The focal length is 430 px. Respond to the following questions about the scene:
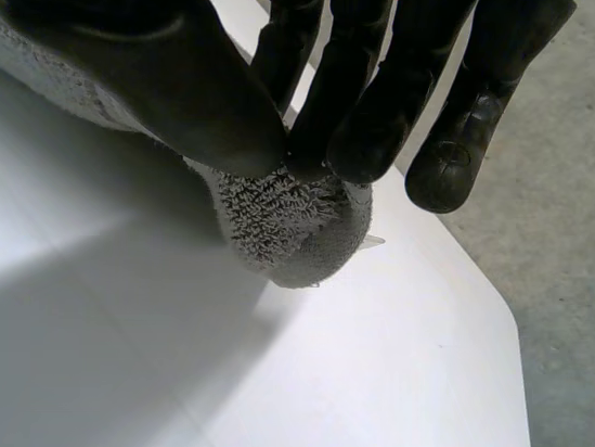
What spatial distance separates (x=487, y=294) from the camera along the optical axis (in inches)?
23.73

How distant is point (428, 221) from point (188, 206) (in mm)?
445

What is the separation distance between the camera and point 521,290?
0.64 m

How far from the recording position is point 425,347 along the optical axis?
1.174 ft

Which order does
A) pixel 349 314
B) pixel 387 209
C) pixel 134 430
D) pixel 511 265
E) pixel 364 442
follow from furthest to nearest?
pixel 511 265
pixel 387 209
pixel 349 314
pixel 364 442
pixel 134 430

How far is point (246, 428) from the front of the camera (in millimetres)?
186

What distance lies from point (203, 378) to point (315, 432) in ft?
0.23

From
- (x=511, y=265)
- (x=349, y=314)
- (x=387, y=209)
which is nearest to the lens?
(x=349, y=314)

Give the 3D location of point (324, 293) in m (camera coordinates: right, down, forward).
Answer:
(0.019, 0.048, 0.292)

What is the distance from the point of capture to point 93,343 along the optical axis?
0.16 m

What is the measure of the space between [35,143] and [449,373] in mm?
342

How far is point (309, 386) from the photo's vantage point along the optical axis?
22.8 centimetres

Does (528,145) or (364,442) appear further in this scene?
(528,145)

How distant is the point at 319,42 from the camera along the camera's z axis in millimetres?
650

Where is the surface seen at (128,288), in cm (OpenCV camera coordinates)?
(-7.1, 2.7, 18.1)

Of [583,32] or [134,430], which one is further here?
[583,32]

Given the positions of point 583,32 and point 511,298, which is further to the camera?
point 511,298

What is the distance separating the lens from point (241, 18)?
0.56m

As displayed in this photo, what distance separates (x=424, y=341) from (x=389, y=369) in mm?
81

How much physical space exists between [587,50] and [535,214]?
22.1 cm

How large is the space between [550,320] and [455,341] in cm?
32.3

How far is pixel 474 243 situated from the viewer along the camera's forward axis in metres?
0.65

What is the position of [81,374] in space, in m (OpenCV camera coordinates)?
(-0.075, 0.053, 0.150)
